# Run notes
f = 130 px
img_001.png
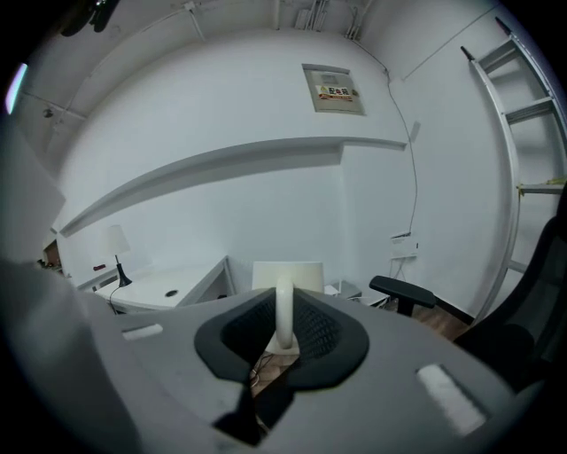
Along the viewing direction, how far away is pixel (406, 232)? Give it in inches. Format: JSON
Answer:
{"result_in": 35.1}
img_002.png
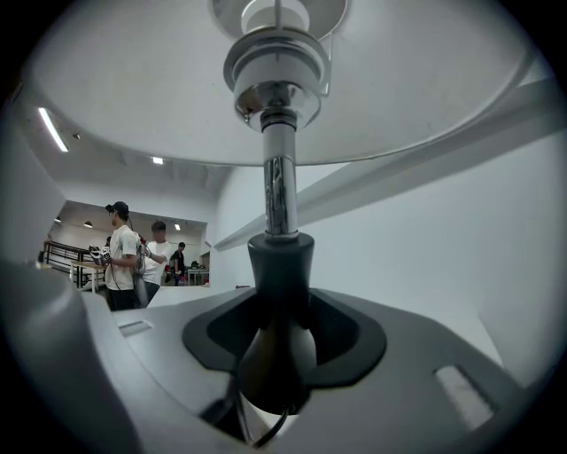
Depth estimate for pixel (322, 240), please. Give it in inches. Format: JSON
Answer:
{"result_in": 31.0}
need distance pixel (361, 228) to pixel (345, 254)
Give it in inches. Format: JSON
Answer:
{"result_in": 6.1}
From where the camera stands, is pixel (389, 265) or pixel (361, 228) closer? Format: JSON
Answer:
{"result": "pixel (389, 265)"}
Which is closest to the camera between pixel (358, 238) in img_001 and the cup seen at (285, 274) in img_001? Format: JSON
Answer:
{"result": "cup seen at (285, 274) in img_001"}
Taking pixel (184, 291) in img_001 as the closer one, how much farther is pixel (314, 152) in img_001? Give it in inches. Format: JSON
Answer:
{"result_in": 16.9}
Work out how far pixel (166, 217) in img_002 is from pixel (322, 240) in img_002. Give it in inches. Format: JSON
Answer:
{"result_in": 140.7}
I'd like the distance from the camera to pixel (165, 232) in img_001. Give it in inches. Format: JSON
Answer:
{"result_in": 33.7}
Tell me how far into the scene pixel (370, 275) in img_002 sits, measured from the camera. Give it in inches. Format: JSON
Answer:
{"result_in": 21.0}
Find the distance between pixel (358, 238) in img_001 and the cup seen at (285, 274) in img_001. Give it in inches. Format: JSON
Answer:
{"result_in": 37.8}
